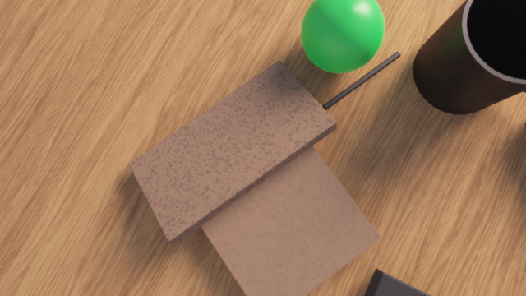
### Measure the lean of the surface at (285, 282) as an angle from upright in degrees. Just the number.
90

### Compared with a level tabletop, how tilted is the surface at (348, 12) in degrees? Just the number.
7

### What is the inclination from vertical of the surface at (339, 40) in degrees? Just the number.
51

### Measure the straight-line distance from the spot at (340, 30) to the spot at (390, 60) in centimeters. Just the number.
8

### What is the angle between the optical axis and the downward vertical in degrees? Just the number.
9

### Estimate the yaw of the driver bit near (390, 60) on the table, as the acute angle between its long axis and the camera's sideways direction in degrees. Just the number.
36

